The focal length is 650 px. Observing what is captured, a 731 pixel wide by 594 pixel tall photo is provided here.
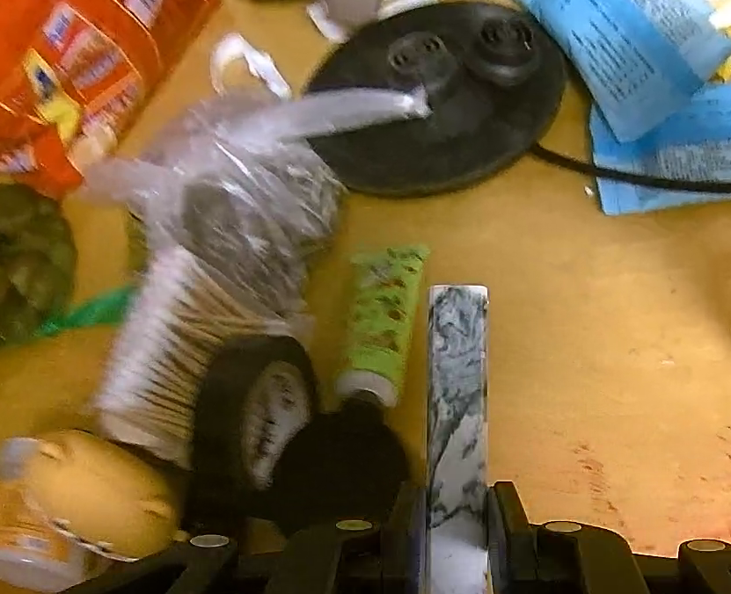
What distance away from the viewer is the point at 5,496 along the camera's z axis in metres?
0.26

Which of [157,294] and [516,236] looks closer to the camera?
[157,294]

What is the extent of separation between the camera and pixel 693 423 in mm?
234

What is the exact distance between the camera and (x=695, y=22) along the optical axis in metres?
0.26

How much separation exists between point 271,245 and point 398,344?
3.85 inches

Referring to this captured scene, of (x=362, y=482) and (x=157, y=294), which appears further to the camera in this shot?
(x=157, y=294)

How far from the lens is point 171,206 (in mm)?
316

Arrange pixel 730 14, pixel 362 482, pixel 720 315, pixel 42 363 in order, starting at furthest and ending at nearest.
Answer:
pixel 42 363 → pixel 730 14 → pixel 720 315 → pixel 362 482

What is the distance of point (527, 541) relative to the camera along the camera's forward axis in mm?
95

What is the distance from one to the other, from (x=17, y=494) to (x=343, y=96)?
0.782 ft

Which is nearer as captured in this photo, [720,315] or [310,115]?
[720,315]

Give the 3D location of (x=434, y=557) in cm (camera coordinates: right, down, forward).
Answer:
(1.2, 5.0, 11.9)

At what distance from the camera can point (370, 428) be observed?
0.23m

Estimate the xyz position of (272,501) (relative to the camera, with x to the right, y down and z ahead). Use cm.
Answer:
(-3.5, 7.3, 23.1)

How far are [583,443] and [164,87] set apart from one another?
0.38 metres

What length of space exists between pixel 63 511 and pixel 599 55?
0.32 metres

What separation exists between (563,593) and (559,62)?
0.30 m

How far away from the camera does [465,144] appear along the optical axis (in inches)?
12.35

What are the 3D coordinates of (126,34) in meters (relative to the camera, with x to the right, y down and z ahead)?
(-0.161, -0.172, 0.391)

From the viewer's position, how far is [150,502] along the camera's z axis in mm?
240

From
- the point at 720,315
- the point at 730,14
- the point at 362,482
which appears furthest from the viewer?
the point at 730,14

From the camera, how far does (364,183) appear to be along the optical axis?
1.058 ft

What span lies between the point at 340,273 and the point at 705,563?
0.844ft
